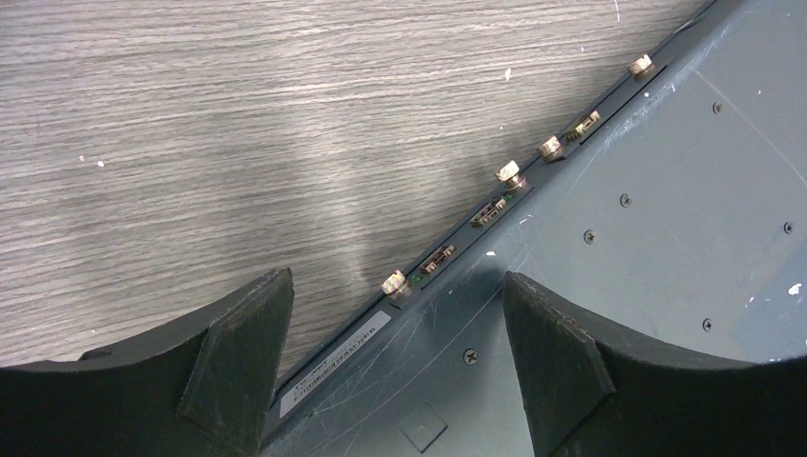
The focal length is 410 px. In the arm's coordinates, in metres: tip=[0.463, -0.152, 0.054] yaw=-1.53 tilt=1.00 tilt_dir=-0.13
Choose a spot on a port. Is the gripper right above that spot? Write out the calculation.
Port: at (438, 257)
Going straight down, the gripper lands at: (392, 280)
Gap right in the picture ~ 0.019 m
Gap up in the picture ~ 0.009 m
Picture right, in the arm's axes = (cos(yaw), sin(yaw)) = (cos(-1.53), sin(-1.53)) = (0.041, -0.999)
Picture up, in the arm's axes = (-sin(yaw), cos(yaw)) = (0.999, 0.041)
Move = gap right * picture right + gap up * picture up = 0.019 * (0.041, -0.999) + 0.009 * (0.999, 0.041) = (0.010, -0.019) m
Goal = tip + move = (0.463, -0.152) + (0.010, -0.019) = (0.473, -0.171) m
Length of the move = sqrt(0.010**2 + (-0.019)**2) = 0.021 m
Lined up (within 0.02 m)? 0.021 >= 0.02, so no
